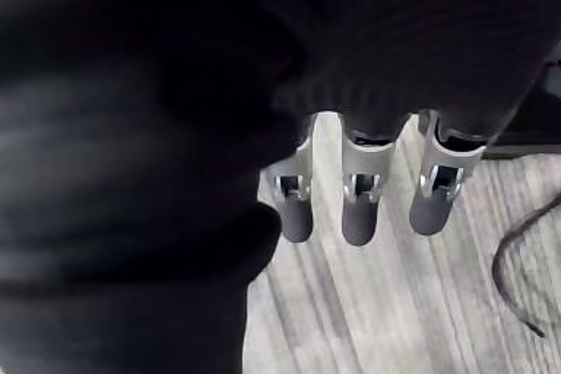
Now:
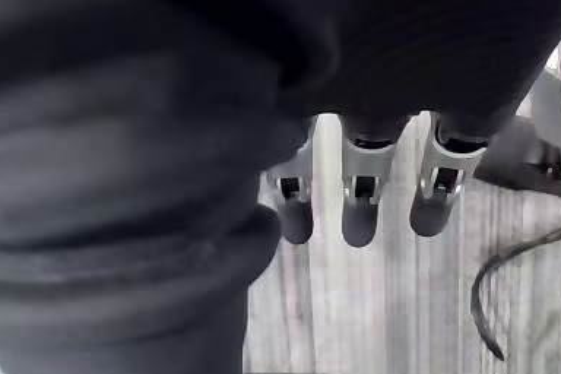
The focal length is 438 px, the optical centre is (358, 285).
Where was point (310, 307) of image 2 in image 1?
[345, 323]
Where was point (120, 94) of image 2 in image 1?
on the gripper
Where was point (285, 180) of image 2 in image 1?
on the gripper
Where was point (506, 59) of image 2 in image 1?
on the gripper
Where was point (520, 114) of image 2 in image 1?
hidden
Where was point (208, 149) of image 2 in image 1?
on the gripper
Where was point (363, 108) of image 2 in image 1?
on the gripper
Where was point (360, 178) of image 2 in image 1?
on the gripper
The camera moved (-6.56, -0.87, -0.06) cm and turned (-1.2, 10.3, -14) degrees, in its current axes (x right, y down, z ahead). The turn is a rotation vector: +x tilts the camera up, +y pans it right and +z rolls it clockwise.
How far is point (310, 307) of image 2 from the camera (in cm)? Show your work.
Same point in image 1: (345, 323)
Lens distortion: small
Without the rotation = (345, 323) rotated by (1.2, -10.3, 14) degrees = (258, 301)
Parallax in x = 258 − 310 = -52 px
Pixels from centre = 258 − 358 = -100 px
Depth = (focal length × move right − pixels from centre × move ahead) ÷ parallax = (438 × (-6.56) − (-100) × (-0.06)) ÷ (-52) = (-2873.28 − 6) ÷ (-52) = -2879.28 ÷ (-52) = 55.4 cm
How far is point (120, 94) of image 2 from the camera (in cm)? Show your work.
Same point in image 1: it moves with the camera, so can't triangulate
Estimated depth ≈ 4.0 cm
